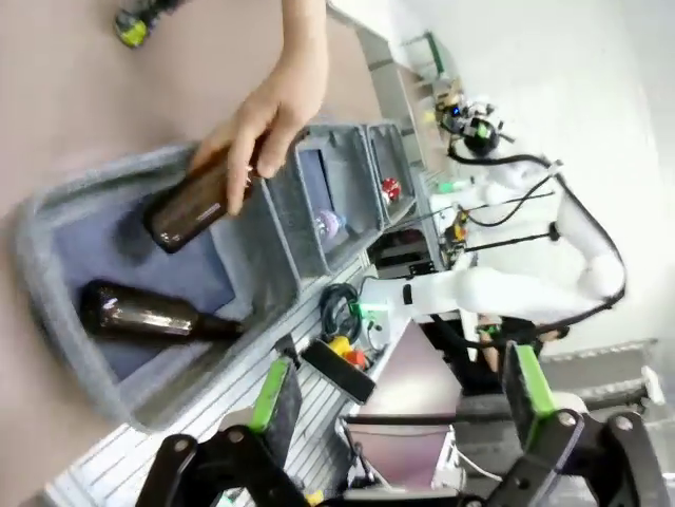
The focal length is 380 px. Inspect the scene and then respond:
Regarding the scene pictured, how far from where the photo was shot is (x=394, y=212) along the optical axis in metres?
0.908

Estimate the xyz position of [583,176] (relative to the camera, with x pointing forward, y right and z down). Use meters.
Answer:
(2.916, 2.235, -0.753)

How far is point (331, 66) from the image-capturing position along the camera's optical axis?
0.860m

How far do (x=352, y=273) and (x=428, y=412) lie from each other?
0.504m

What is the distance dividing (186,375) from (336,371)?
406 mm

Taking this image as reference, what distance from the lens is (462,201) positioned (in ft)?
6.602

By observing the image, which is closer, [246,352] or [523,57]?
[246,352]

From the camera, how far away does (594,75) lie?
8.267ft

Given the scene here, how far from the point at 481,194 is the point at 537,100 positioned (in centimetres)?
163.0

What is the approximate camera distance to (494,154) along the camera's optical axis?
0.938 metres

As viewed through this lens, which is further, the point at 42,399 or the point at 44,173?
the point at 44,173

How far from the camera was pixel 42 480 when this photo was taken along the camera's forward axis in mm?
224

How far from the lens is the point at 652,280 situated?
114.43 inches

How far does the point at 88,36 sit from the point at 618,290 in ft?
3.606

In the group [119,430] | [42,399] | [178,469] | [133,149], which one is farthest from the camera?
[119,430]

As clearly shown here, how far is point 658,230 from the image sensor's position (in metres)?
2.730

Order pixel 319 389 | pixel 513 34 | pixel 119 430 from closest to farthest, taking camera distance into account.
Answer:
pixel 119 430
pixel 319 389
pixel 513 34

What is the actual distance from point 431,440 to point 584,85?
3.195 meters

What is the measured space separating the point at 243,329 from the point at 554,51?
11.485 ft

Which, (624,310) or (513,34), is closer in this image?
(513,34)

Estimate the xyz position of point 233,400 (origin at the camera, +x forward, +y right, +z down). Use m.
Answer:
(0.632, -0.187, 0.251)

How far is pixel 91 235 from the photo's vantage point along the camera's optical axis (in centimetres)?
32.0

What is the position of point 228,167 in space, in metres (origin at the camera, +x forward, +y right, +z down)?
(0.346, -0.104, -0.088)
